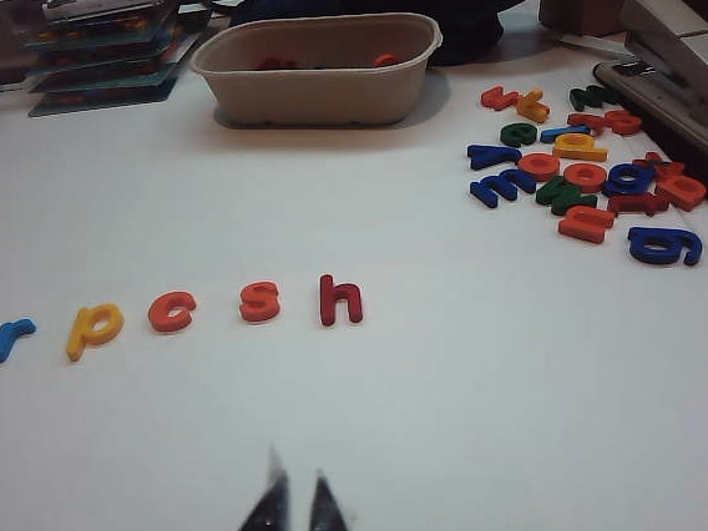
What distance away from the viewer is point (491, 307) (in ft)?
0.889

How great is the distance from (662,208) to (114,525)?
0.304m

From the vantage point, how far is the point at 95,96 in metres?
0.521

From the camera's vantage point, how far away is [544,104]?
0.422 m

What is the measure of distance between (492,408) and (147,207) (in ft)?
0.855

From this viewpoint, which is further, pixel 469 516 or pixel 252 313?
pixel 252 313

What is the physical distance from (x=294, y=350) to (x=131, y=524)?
3.74 inches

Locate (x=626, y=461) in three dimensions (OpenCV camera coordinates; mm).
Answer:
(98, 71, 205)

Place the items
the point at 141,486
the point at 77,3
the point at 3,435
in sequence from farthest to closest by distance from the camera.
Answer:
1. the point at 77,3
2. the point at 3,435
3. the point at 141,486

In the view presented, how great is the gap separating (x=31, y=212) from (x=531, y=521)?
361mm

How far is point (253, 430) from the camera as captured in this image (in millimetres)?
233

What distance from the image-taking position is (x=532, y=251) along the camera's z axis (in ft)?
0.981

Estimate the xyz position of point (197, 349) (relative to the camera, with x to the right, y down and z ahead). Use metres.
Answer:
(-0.075, 0.040, 0.271)

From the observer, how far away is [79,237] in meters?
0.357

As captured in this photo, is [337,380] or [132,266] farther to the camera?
[132,266]

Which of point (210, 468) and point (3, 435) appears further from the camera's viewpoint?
point (3, 435)

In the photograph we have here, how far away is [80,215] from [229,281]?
139 mm

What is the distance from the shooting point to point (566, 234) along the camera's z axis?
1.003ft

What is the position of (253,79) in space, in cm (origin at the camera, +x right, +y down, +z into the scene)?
(-7.2, -13.4, 40.8)

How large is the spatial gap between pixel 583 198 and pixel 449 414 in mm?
161

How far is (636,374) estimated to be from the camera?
233 millimetres

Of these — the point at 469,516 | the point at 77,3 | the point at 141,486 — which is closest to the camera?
the point at 469,516

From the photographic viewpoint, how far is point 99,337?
282mm
